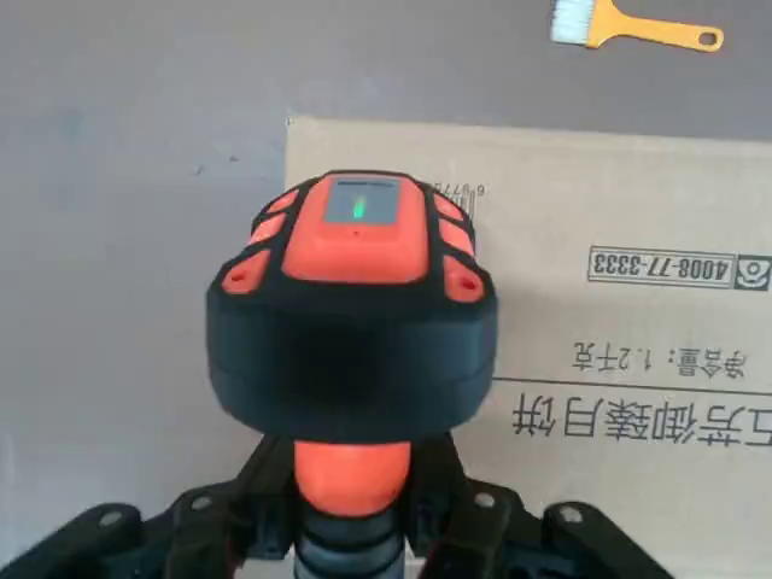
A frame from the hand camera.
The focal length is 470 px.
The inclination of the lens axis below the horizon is 82°.
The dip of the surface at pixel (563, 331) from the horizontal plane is 1°.
